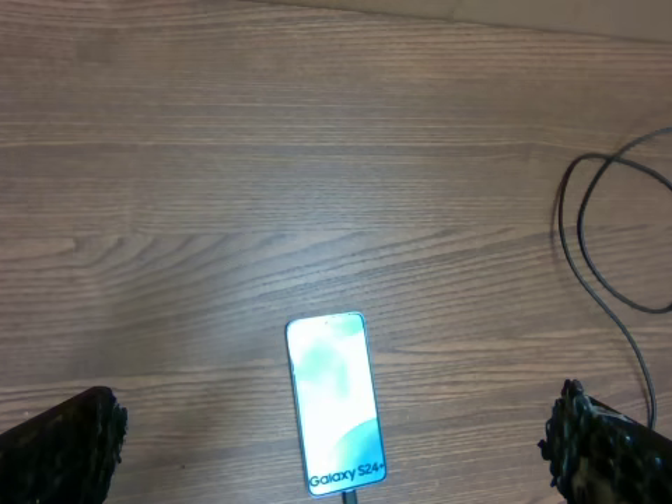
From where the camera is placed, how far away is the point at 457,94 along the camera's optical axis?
523mm

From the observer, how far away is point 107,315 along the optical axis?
0.40 meters

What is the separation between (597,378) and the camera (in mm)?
498

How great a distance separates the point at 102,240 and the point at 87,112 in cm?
12.3

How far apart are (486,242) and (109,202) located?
1.249 ft

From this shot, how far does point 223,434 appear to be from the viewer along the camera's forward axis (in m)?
0.40

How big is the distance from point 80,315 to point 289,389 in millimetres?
193

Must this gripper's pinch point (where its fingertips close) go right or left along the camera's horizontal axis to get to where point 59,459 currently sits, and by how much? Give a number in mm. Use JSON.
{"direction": "left", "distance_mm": 47}

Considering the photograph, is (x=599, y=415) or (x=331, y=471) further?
(x=331, y=471)

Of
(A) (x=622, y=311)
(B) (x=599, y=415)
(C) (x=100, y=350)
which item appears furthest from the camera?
(A) (x=622, y=311)

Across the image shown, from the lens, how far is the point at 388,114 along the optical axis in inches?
19.60

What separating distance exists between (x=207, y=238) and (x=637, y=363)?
0.50 m

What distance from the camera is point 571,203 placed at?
1.746ft

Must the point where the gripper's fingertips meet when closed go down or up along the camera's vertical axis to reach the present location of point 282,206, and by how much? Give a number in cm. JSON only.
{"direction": "up", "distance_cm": 7.9}

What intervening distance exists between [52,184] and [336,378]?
310 mm

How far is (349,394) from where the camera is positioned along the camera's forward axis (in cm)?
42.2

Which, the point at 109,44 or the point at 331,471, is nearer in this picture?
the point at 331,471

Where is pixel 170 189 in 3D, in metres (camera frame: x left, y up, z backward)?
(0.156, 0.059, -0.429)

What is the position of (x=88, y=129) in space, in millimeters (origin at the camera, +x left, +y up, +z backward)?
(229, 113, -422)

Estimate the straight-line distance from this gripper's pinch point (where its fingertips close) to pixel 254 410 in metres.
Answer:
0.34

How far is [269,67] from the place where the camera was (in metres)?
0.47

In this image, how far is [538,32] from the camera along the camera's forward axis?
56.9 cm

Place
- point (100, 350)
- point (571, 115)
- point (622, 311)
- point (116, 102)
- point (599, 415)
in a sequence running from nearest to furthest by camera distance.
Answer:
point (599, 415) < point (100, 350) < point (116, 102) < point (622, 311) < point (571, 115)

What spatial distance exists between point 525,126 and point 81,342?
519mm

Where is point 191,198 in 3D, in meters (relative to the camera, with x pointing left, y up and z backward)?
(0.137, 0.051, -0.432)

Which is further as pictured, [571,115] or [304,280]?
[571,115]

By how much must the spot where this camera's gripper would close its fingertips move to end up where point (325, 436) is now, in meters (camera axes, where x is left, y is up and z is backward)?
(0.010, -0.133, -0.316)
